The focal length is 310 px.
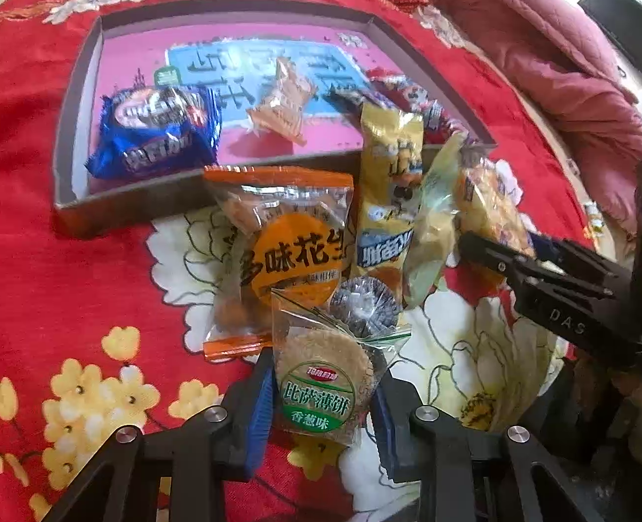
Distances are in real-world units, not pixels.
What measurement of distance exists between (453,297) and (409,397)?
10.8 centimetres

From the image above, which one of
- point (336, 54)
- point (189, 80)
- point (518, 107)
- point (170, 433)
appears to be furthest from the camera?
point (518, 107)

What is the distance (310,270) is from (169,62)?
0.202m

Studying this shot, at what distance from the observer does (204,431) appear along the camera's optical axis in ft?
0.216

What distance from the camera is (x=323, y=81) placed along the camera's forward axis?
0.219 m

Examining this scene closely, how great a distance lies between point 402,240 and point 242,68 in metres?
0.179

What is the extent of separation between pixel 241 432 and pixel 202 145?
0.417ft

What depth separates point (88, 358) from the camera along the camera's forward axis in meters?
0.093

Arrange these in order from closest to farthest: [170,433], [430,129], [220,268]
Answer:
1. [170,433]
2. [220,268]
3. [430,129]

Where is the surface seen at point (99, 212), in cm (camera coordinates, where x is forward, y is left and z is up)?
(10.3, 9.3, 2.2)

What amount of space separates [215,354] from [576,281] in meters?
0.189

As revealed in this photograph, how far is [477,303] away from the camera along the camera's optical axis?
0.179 m

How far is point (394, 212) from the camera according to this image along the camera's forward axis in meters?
0.147

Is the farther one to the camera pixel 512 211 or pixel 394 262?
pixel 512 211

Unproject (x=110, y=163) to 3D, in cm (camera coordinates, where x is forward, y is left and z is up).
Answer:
(11.4, 9.9, 4.7)

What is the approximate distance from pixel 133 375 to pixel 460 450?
0.384ft

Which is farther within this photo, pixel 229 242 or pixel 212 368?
pixel 229 242

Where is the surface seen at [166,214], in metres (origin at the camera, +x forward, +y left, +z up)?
(0.127, 0.071, 0.022)

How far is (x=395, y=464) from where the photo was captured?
0.202ft

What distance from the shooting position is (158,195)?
11.4cm

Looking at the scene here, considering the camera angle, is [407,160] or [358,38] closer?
[407,160]

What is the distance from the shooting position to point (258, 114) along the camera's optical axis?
0.149 meters

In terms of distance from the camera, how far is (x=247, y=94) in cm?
18.6
